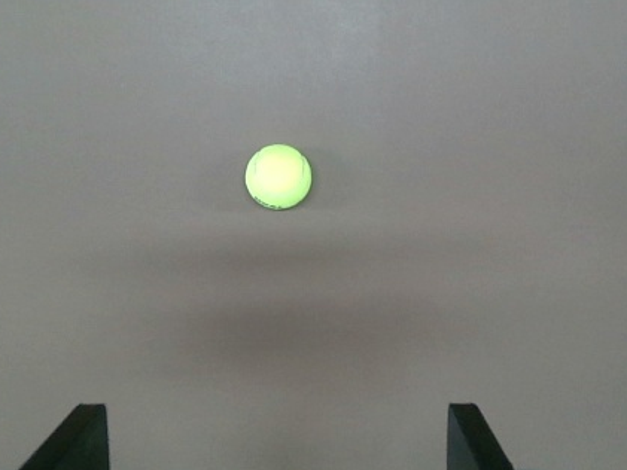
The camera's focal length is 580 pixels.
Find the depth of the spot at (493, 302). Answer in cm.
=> about 64.7 cm
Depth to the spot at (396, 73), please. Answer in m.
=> about 0.592 m
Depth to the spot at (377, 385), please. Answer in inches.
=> about 26.3 in
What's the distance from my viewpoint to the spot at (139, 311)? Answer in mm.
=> about 647 mm
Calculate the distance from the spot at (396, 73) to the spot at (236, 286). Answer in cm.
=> about 28.7 cm
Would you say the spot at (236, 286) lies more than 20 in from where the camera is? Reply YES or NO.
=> YES
